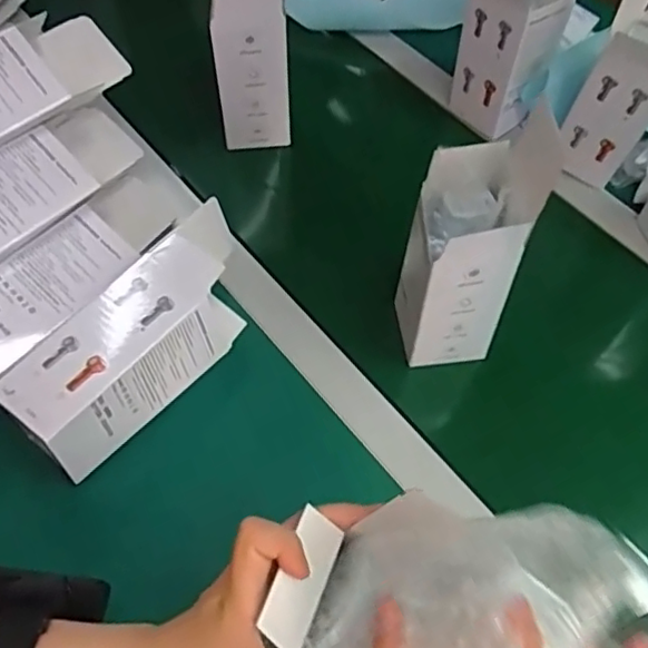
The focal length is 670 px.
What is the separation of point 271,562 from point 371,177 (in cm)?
83.6

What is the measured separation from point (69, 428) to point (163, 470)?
9.8 cm

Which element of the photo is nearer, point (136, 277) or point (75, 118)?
point (136, 277)

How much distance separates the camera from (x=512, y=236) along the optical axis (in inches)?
17.87

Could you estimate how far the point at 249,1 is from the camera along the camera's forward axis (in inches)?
22.46

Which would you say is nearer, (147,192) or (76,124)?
(76,124)

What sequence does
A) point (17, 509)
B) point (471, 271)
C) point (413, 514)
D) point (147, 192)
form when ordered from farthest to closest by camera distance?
1. point (147, 192)
2. point (17, 509)
3. point (471, 271)
4. point (413, 514)

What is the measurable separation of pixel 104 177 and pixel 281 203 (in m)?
0.504

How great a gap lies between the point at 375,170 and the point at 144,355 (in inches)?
25.50

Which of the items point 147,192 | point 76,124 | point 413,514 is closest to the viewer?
point 413,514

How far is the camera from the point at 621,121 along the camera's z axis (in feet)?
2.041

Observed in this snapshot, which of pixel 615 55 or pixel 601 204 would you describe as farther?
pixel 601 204

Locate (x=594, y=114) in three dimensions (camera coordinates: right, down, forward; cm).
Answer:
(26.2, -20.4, 63.3)

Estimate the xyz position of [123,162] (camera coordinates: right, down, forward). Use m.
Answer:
(-0.189, -0.153, 0.625)

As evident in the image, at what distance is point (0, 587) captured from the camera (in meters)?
0.387

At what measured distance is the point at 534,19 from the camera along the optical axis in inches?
24.41

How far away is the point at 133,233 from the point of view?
68.7 cm

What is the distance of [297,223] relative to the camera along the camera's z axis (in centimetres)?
114.3

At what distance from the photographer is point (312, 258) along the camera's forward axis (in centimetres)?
117.4

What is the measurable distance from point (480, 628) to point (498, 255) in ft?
0.959

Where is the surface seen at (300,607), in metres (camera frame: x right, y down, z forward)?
(-0.011, 0.135, 0.333)

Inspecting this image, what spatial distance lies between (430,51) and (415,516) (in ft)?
2.246

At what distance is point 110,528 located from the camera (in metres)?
0.545
